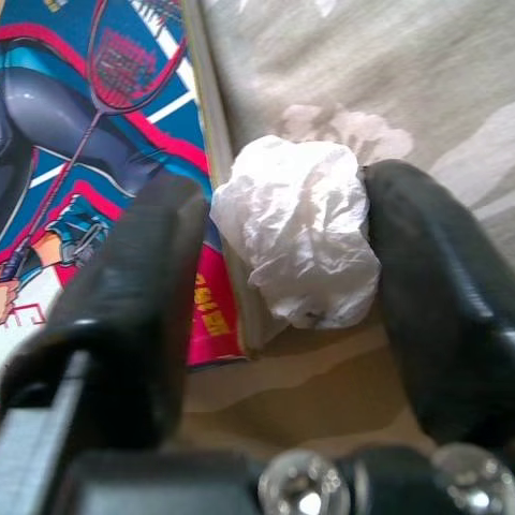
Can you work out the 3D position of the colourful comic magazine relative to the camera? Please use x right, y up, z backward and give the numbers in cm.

[-6.6, 4.7, -13.7]

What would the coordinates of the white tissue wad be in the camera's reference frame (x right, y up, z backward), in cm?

[0.3, 0.9, -9.0]

